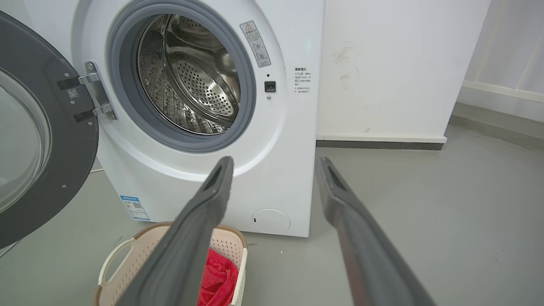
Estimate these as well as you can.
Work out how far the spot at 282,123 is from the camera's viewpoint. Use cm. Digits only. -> 44.8
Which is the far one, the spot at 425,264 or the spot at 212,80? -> spot at 212,80
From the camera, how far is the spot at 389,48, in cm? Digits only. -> 83.6
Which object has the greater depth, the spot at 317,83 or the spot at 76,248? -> spot at 76,248
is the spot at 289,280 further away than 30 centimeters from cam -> Yes.
